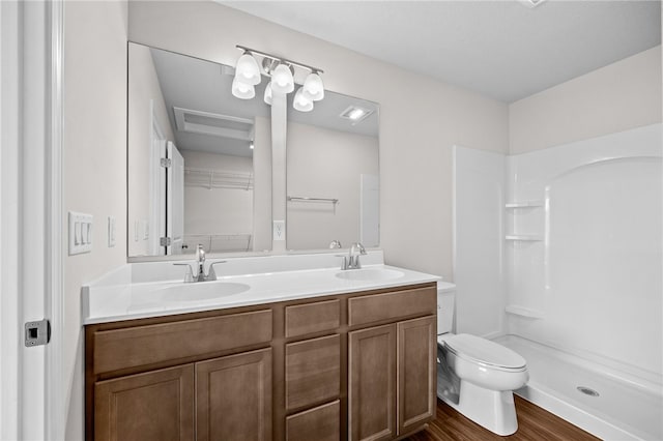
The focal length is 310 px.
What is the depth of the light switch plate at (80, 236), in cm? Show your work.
Opposite edges: (80, 212), (80, 254)
Real size: about 11.5 cm
Size in the image = 254 - 212 = 42 px
Distance = focal length * real size / size in the image = 310 * 11.5 / 42 = 84.9 cm
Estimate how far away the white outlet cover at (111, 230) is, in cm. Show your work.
Opposite edges: (111, 216), (111, 247)
Real size: about 12.1 cm
Size in the image = 247 - 216 = 31 px
Distance = focal length * real size / size in the image = 310 * 12.1 / 31 = 121.0 cm
